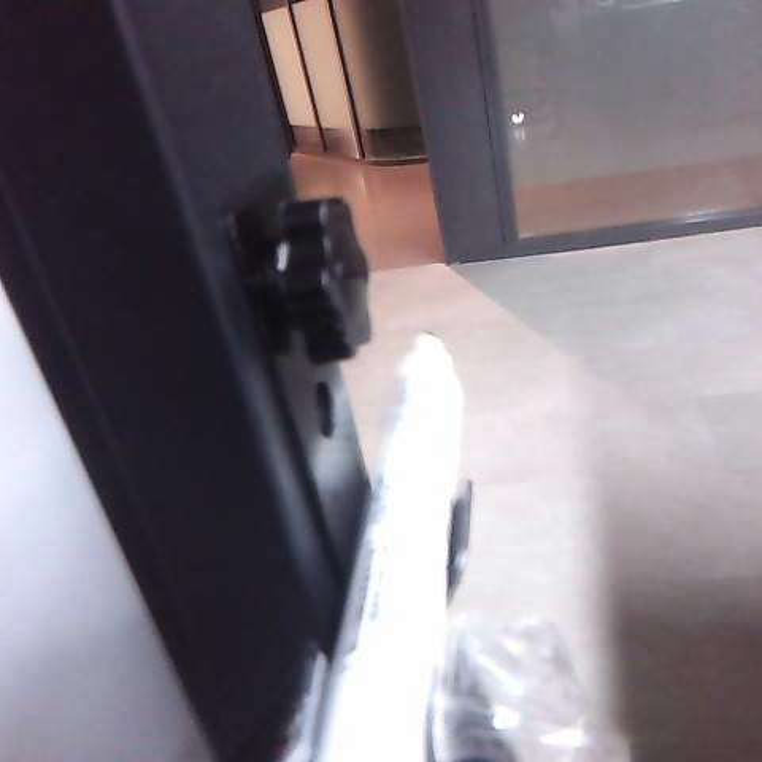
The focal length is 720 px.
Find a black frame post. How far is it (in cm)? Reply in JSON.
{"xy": [143, 397], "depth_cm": 9.3}
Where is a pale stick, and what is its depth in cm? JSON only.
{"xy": [410, 540], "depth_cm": 11.0}
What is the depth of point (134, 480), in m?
0.098
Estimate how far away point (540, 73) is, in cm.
223.5
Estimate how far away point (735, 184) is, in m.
2.370
